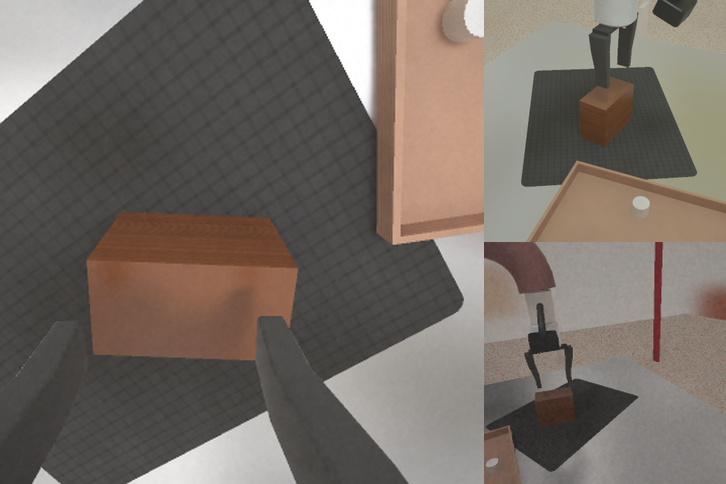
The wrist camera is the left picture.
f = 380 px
1. What's the depth of the cap at (476,18) in this frame?
18.7 cm
2. Range to the spot at (269,226)?
21.5 cm
3. How far is the spot at (191,24) from where the picture was taken?
19.0 cm
4. How far back from the lens is the spot at (342,457)?
8.1 cm
5. Please compute the straight-line distance between the cap at (476,18) and the spot at (442,64).
2.5 cm
6. Please give distance of the spot at (414,479) from the block at (187,285).
28.9 cm
7. What is the depth value of the block at (187,285)?
16.1 cm
